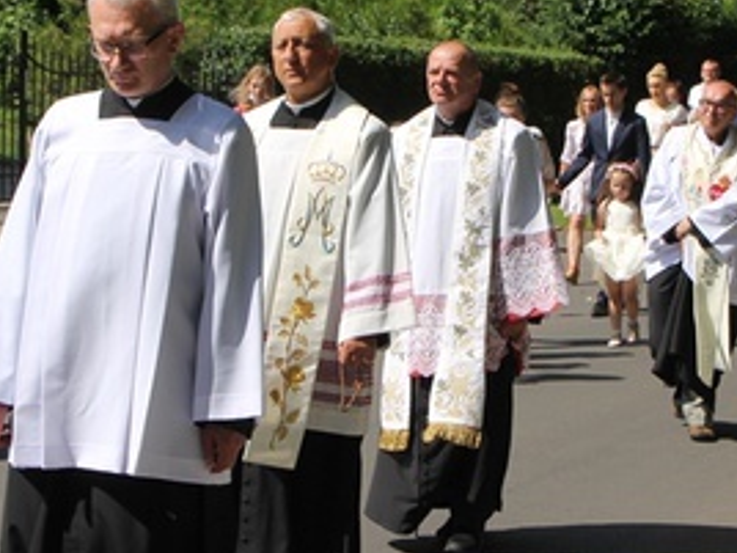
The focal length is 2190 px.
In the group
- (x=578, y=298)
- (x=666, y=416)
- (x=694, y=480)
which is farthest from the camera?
(x=578, y=298)

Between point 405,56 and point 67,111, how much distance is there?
85.9ft

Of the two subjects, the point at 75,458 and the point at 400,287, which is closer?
the point at 75,458

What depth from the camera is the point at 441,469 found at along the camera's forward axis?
29.2 ft

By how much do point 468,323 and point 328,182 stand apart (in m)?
1.61

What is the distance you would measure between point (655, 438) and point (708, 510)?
6.62 feet

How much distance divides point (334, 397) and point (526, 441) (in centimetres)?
439

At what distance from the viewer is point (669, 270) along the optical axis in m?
11.8

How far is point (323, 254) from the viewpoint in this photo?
7545 millimetres

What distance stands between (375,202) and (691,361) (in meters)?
4.72

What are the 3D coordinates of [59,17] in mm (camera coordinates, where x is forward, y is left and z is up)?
(39237, 5537, 4629)

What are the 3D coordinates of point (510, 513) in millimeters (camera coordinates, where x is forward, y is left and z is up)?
(9842, -634, -1058)

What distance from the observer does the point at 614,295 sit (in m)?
16.1

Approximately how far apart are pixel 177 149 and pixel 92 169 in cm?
23

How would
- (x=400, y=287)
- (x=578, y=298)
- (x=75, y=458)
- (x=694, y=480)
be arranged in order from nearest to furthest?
(x=75, y=458)
(x=400, y=287)
(x=694, y=480)
(x=578, y=298)

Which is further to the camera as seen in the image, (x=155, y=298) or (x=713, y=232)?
(x=713, y=232)

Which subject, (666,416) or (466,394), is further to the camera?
(666,416)

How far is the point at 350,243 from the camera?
24.7 feet

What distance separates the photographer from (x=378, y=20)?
36975 millimetres

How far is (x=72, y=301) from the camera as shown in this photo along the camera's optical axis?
573 cm

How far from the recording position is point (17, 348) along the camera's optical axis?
5814mm

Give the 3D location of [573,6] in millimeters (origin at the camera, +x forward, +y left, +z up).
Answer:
(37771, -3547, 4665)

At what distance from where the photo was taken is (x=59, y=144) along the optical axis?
586cm
